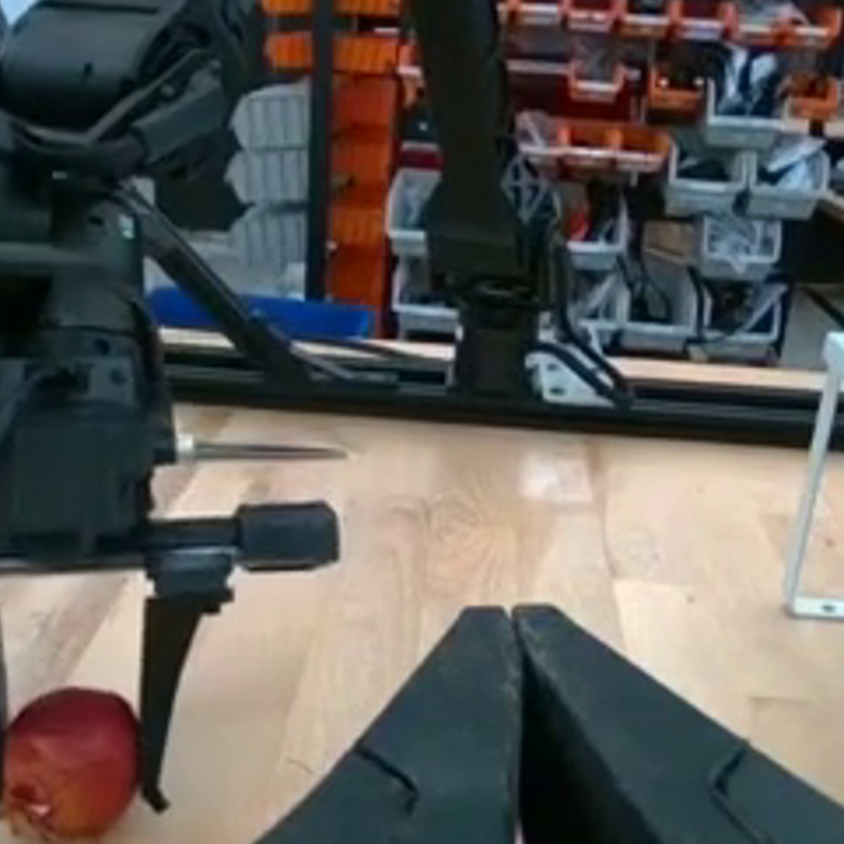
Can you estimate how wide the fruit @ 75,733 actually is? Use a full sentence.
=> The true width of the fruit @ 75,733 is 4.3 cm.
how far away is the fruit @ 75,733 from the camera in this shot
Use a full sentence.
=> Relative to the camera, the fruit @ 75,733 sits at a depth of 36.5 cm.
